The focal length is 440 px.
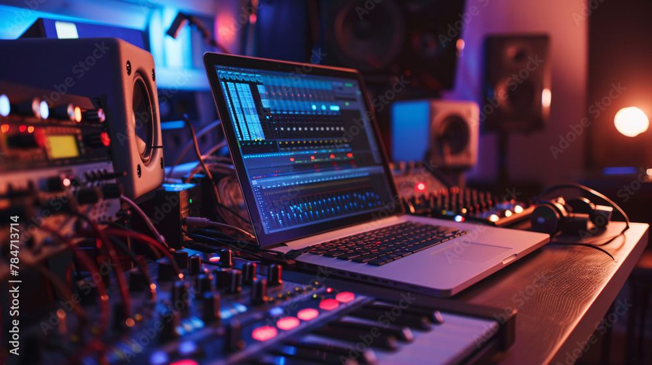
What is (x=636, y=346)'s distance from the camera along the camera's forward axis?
204 cm

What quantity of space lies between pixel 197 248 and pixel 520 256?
0.54 m

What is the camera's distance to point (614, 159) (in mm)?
2760

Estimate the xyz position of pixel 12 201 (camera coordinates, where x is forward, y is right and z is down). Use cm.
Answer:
(40, -29, 2)

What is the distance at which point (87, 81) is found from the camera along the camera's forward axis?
681 mm

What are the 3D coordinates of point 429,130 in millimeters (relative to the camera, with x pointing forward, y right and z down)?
(1998, 472, -235)

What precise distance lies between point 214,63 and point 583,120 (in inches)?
111

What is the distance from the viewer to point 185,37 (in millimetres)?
1522

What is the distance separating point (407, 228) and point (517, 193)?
2.09 m

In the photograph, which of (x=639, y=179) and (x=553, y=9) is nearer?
(x=639, y=179)

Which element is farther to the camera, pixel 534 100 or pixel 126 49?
pixel 534 100

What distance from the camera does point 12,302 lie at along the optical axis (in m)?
0.50

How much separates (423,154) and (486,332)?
164cm

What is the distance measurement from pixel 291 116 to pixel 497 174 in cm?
237

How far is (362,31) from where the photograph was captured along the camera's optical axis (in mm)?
1946

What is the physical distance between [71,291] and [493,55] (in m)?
2.45

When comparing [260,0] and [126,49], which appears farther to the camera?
[260,0]

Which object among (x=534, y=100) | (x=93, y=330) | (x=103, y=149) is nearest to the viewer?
(x=93, y=330)

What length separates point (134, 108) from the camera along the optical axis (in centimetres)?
77

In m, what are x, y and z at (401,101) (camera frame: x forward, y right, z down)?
(2.20, 0.38, -0.41)

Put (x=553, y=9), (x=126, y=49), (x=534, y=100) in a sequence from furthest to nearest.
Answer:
(x=553, y=9) > (x=534, y=100) > (x=126, y=49)

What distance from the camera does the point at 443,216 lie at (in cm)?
103

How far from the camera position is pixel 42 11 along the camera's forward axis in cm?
88
